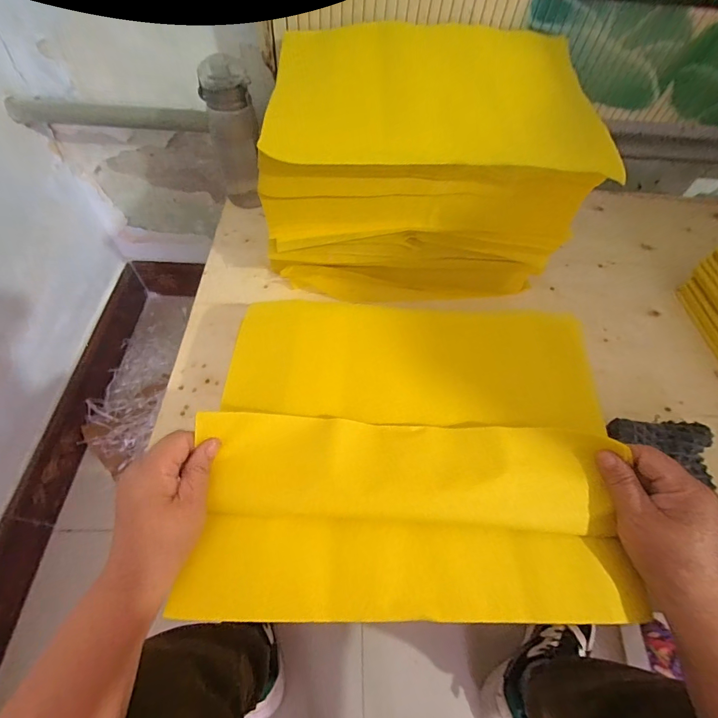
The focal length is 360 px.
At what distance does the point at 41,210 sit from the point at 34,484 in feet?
1.688

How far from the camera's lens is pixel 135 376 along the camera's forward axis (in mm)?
883

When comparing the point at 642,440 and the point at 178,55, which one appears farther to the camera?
the point at 178,55

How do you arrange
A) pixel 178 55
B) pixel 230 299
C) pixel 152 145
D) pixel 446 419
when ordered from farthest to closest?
pixel 152 145
pixel 178 55
pixel 230 299
pixel 446 419

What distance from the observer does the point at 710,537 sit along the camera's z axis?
0.252 meters

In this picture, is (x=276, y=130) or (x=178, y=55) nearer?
(x=276, y=130)

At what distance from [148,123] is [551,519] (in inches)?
32.07

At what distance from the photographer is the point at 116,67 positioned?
0.610 meters

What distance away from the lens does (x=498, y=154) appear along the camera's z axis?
347mm

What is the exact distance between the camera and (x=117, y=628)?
23.1 cm

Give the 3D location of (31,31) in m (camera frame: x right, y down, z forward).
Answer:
(-0.516, -0.516, 0.574)

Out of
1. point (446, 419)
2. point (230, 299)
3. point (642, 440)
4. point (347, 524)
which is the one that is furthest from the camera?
point (230, 299)

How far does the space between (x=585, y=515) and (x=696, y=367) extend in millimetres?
356

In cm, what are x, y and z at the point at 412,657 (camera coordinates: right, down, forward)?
(9.4, 52.8, 64.3)

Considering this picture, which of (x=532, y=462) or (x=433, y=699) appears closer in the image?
(x=532, y=462)

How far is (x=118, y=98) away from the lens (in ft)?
2.100

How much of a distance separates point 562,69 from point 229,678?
0.783 metres

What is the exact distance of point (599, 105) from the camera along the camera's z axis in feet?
1.938

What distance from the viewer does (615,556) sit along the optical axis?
284 millimetres

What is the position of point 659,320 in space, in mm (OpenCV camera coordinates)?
(439, -56, 531)

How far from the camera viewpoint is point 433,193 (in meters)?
0.399

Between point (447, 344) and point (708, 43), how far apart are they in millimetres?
633

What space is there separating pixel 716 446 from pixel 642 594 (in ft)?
0.841
